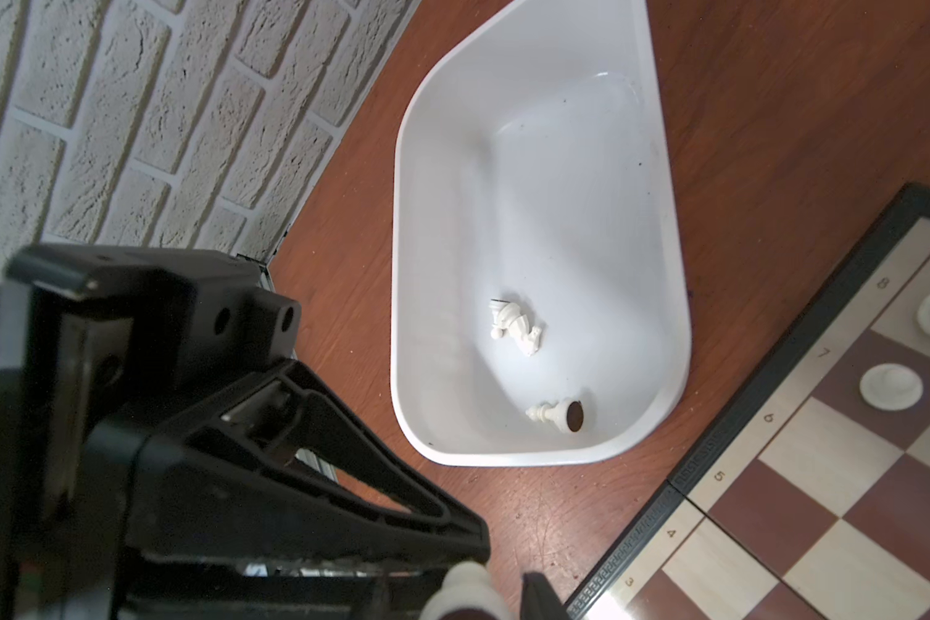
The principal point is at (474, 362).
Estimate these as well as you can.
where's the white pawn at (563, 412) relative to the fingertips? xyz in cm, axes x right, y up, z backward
(6.4, 2.2, -14.8)
